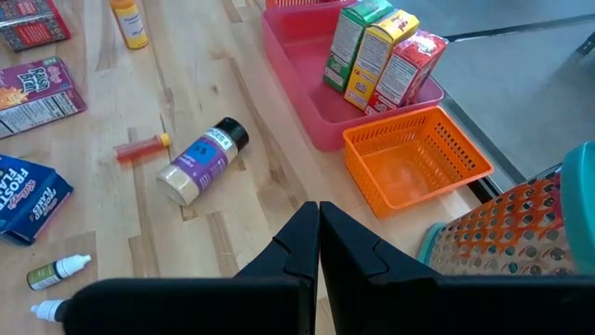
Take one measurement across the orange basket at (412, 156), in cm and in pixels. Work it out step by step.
Physical size ≈ 15.2 cm
Edges: (353, 178), (463, 133)
Apparent size = √((463 - 353)² + (178 - 133)²) = 119 px
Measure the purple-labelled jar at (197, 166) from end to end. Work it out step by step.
Physical size ≈ 11.6 cm
Edges: (167, 194), (242, 126)
Apparent size = √((242 - 167)² + (194 - 126)²) = 101 px
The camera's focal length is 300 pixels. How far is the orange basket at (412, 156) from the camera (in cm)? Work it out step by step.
Distance = focal length · physical size / apparent size = 300 · 15.2 / 119 = 38.3 cm
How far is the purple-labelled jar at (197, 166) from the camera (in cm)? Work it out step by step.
Distance = focal length · physical size / apparent size = 300 · 11.6 / 101 = 34.5 cm
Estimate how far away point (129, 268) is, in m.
0.302
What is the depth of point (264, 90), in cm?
46.8
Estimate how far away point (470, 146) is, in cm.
36.9
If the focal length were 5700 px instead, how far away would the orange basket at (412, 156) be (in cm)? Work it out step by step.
Distance = focal length · physical size / apparent size = 5700 · 15.2 / 119 = 728.1 cm
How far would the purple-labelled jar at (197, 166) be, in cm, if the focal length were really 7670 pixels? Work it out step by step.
Distance = focal length · physical size / apparent size = 7670 · 11.6 / 101 = 880.9 cm
